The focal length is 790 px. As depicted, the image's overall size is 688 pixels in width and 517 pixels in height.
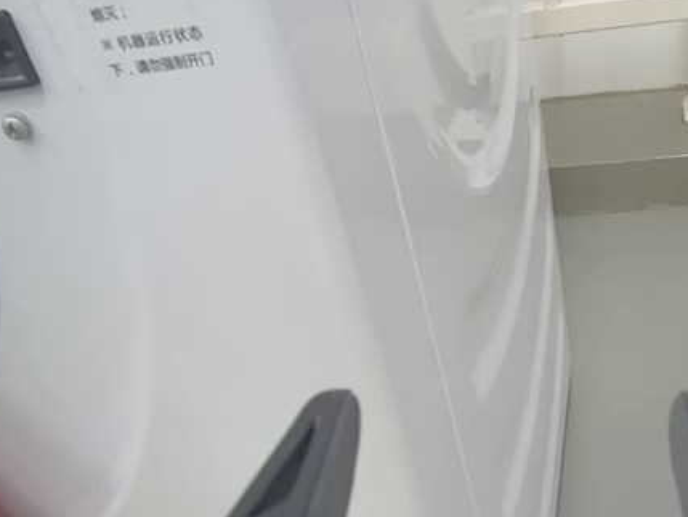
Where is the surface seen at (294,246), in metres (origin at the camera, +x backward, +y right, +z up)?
(-0.232, -0.013, 0.003)

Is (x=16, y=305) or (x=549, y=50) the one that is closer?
(x=16, y=305)

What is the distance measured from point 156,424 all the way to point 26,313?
6.5cm

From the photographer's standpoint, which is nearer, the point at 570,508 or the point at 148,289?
the point at 148,289

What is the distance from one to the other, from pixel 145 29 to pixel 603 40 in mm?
891

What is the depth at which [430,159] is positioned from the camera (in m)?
0.312

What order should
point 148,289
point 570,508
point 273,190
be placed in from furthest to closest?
point 570,508 → point 148,289 → point 273,190

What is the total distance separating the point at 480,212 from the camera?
391 millimetres

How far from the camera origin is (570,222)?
98.4 centimetres

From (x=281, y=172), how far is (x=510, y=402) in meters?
0.268

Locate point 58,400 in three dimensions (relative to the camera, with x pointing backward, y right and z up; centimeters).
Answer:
(-32.9, -11.0, -5.6)

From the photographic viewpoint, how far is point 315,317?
0.802 feet

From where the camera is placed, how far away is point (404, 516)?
0.283 metres

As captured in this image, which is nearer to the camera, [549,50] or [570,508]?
[570,508]

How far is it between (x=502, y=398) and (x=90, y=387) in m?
0.212

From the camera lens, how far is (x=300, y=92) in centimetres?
21.1

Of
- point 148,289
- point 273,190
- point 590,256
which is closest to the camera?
point 273,190

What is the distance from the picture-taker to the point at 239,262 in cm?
24.1

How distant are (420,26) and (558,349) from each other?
43.1cm

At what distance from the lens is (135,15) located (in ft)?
0.684

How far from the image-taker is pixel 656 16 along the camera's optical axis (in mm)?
907

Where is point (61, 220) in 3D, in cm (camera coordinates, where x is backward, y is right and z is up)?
(-27.8, -9.1, 1.2)

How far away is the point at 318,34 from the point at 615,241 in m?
0.787
